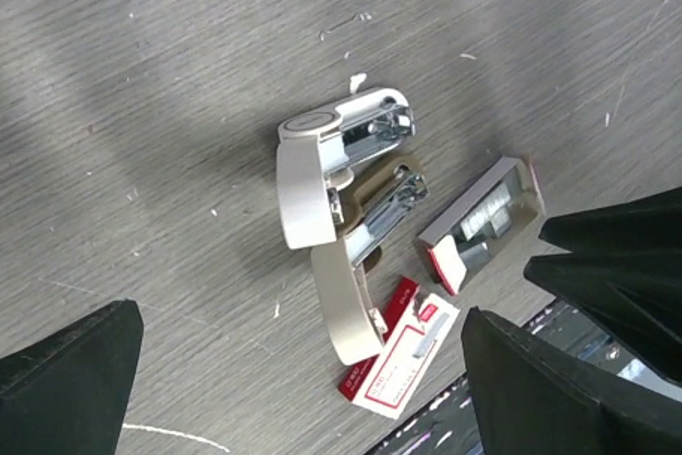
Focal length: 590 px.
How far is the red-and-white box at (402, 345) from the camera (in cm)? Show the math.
Physical size ~ 6.7 cm
Endpoints: (365, 408), (432, 295)
Size in the image = sqrt((432 - 365)**2 + (408 - 295)**2) = 131 px
Depth = focal length * physical size / size in the image = 590 * 6.7 / 131 = 30.2 cm
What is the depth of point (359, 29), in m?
0.246
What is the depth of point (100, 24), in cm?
19.5
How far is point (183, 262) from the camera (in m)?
0.237
